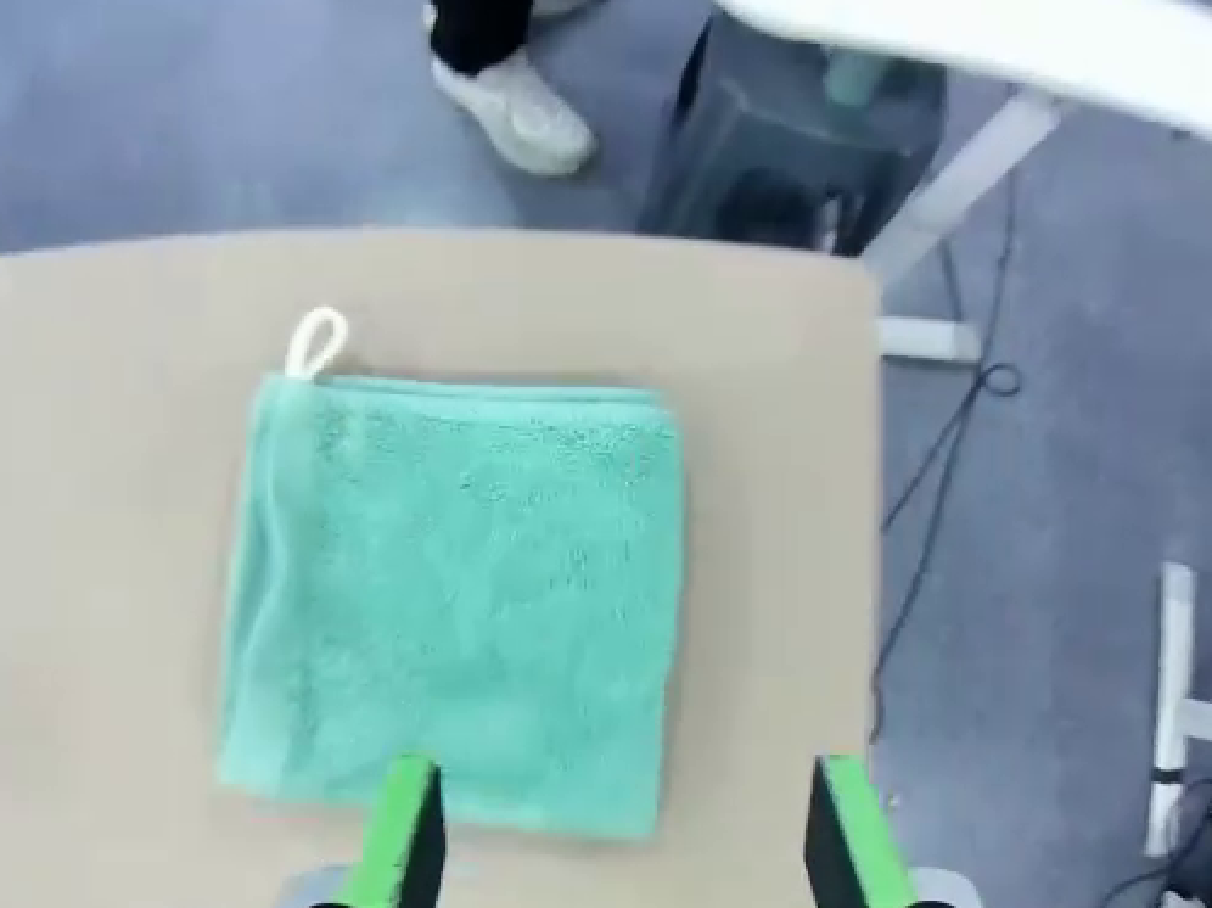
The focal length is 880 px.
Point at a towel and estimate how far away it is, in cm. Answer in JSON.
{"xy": [456, 600], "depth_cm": 33.0}
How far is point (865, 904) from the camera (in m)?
0.105
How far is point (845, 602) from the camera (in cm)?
36.0
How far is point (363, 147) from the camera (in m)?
1.244
